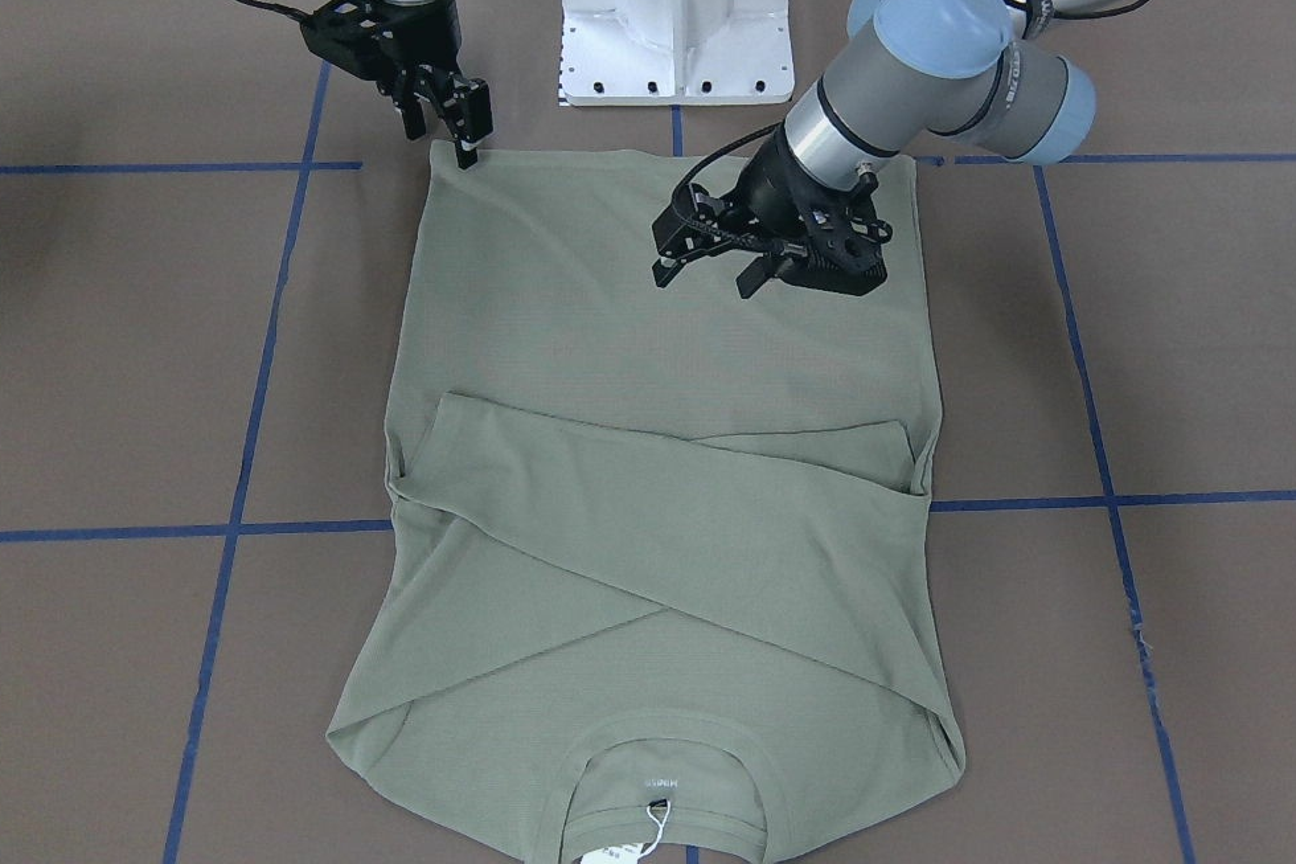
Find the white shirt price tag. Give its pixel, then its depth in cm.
(619, 852), 71.6 cm
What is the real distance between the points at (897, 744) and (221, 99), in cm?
97.0
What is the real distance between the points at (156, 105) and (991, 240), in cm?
92.2
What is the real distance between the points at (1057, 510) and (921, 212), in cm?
34.5
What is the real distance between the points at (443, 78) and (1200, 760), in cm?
90.7
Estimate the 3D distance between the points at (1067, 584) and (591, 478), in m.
0.440
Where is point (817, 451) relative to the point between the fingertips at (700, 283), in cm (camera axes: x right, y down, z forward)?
10.7, 14.9, 7.2
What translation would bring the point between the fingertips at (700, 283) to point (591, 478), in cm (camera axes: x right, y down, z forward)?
-10.1, 17.1, 4.9
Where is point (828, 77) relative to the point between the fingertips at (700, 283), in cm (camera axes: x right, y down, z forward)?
9.4, -11.7, -17.3
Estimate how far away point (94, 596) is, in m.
0.783
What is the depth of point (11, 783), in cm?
72.3
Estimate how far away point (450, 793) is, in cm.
72.5
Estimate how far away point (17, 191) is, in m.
0.950
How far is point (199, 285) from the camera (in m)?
0.916
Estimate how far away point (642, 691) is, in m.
0.767
